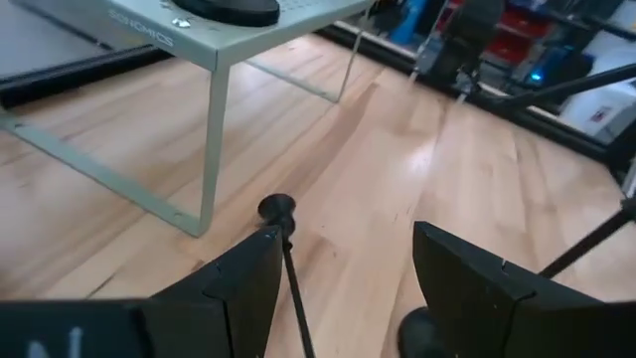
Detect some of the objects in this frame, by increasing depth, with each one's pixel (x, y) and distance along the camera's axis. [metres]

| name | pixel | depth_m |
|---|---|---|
| grey metal stand | [216, 47] | 0.156 |
| black metal rod | [302, 321] | 0.222 |
| black round object | [418, 337] | 0.227 |
| black round object | [275, 209] | 0.262 |
| black metal rod | [580, 85] | 0.565 |
| black metal rod | [609, 28] | 3.015 |

